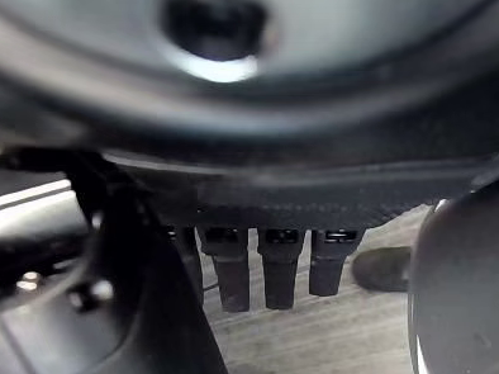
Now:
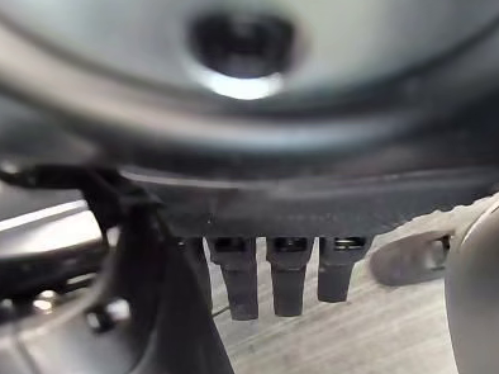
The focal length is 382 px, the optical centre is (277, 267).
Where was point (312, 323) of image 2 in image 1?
[289, 316]
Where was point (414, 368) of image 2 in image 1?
[375, 373]
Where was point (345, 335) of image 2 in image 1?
[317, 332]
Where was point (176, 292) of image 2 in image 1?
on the gripper
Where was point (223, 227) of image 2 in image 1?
on the gripper
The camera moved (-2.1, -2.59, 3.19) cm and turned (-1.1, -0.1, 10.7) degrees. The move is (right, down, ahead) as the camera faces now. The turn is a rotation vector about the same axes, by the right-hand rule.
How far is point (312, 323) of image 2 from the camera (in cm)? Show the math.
Match in image 1: (289, 316)
Lens distortion: small
Without the rotation = (289, 316) rotated by (1.1, 0.1, -10.7) degrees = (298, 305)
Disparity in y = 305 − 323 = -18 px
Pixels from centre = 305 − 267 = 38 px
Depth = (focal length × move down − pixels from centre × move ahead) / disparity = (382 × (-2.59) − 38 × 3.19) / (-18) = (-989.38 − 121.22) / (-18) = -1110.6 / (-18) = 61.7 cm
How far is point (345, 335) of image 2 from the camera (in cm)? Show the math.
Match in image 1: (317, 332)
Lens distortion: small
Without the rotation = (317, 332) rotated by (1.1, 0.1, -10.7) degrees = (328, 316)
Disparity in y = 316 − 335 = -19 px
Pixels from centre = 316 − 267 = 49 px
Depth = (focal length × move down − pixels from centre × move ahead) / disparity = (382 × (-2.59) − 49 × 3.19) / (-19) = (-989.38 − 156.31) / (-19) = -1145.69 / (-19) = 60.3 cm
